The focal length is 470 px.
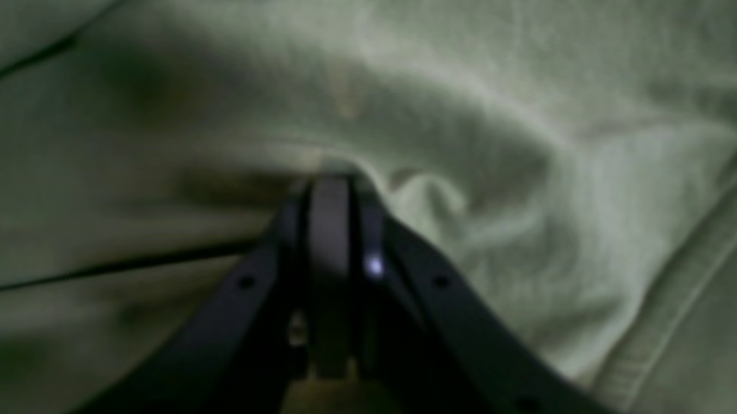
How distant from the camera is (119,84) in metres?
0.126

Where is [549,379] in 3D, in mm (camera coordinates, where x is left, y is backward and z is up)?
(-23, -61, -22)

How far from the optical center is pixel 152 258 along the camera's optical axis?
0.123 meters

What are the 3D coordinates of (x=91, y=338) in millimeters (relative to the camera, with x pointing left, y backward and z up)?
(73, -119, -35)

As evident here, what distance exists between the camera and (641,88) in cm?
12.9

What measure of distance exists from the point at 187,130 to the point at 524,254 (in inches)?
3.63

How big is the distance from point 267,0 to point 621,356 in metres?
0.127

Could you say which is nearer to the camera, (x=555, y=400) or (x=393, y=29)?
(x=555, y=400)

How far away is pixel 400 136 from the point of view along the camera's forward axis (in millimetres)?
122

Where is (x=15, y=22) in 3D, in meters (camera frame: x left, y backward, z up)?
(0.092, -0.121, 0.048)

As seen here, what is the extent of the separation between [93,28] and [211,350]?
4.12 inches

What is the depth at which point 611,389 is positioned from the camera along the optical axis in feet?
0.378

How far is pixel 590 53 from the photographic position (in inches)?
5.12

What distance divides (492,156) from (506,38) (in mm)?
34

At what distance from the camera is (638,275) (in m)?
0.119

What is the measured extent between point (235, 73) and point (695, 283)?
12.6 cm

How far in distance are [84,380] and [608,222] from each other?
0.458ft

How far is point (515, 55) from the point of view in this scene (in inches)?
5.10

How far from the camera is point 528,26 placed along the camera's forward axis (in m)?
0.130

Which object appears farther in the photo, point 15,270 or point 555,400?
point 15,270
